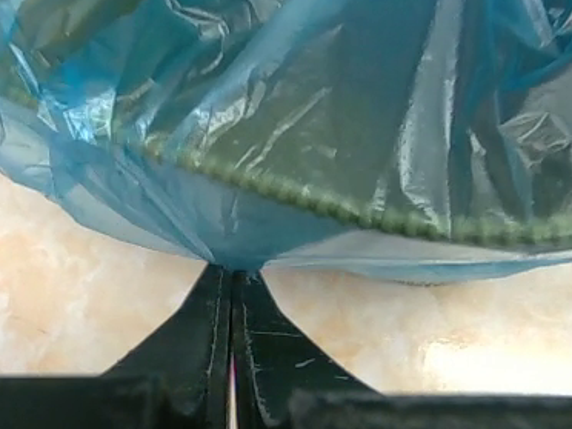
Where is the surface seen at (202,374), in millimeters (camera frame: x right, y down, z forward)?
(-11, 21, 80)

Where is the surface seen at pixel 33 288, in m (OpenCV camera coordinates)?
(-0.181, 0.053, 0.415)

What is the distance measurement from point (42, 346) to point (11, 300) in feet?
0.14

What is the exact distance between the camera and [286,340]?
0.10m

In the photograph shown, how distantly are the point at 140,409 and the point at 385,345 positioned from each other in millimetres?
344

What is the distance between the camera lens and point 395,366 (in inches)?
14.32

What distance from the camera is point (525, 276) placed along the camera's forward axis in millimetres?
362

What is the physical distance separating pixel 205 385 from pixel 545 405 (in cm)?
5.0

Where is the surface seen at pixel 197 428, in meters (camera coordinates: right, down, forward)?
(-0.006, 0.016, 0.044)

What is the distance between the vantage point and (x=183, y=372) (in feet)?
0.26

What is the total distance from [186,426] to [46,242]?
1.350 ft

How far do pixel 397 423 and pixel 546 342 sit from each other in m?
0.35

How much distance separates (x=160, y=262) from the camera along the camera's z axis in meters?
0.40

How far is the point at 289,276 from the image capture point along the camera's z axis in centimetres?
38.6

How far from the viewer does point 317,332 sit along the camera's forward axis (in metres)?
0.38

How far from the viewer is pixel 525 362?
1.157ft

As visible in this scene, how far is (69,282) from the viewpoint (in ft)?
1.35

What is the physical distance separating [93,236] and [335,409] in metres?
0.40
